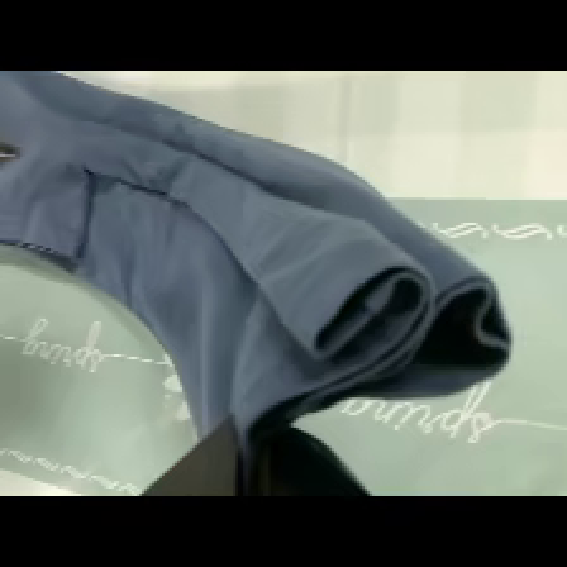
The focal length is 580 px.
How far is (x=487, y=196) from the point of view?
0.362m

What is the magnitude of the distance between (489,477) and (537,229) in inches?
6.23

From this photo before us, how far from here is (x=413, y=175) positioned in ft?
1.250

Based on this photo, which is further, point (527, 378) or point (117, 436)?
point (117, 436)

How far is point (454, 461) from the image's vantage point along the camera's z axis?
381 millimetres

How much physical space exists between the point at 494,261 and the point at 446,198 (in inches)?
1.98

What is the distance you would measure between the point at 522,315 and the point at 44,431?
17.09 inches

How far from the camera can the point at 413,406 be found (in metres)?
0.393

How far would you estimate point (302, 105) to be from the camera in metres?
0.409

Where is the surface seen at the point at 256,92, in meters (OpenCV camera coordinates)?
(0.008, -0.163, 0.424)

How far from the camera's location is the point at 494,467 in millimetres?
370

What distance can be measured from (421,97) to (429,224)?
81mm

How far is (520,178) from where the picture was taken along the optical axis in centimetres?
35.3

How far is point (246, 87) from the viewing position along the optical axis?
1.402 ft

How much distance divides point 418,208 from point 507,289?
0.076 m

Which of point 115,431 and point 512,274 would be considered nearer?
point 512,274

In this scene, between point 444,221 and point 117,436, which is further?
point 117,436

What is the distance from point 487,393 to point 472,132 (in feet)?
0.539

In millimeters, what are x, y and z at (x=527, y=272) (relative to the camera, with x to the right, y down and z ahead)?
(172, -26, 356)

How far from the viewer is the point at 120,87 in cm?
48.2

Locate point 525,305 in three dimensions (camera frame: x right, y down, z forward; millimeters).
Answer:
(172, -6, 358)
